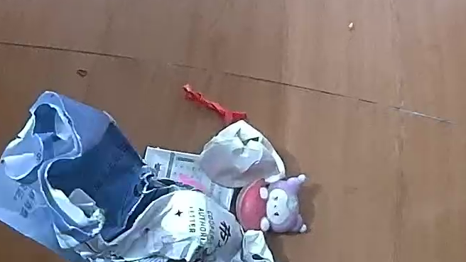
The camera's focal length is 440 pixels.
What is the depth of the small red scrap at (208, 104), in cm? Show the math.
Physical size ≈ 7.3 cm
Edge pixels: (185, 93), (239, 119)
Apparent size = √((239 − 185)² + (119 − 93)²) = 60 px
Depth = focal length × physical size ÷ apparent size = 440 × 7.3 ÷ 60 = 53.5 cm
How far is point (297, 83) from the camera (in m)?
0.533
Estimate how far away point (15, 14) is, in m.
0.546
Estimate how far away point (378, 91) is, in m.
0.537
